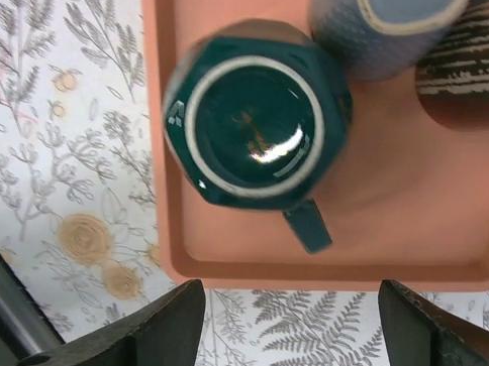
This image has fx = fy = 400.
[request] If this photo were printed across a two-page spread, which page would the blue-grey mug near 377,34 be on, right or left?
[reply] right
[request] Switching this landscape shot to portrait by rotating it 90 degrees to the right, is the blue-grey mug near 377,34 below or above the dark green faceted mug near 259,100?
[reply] below
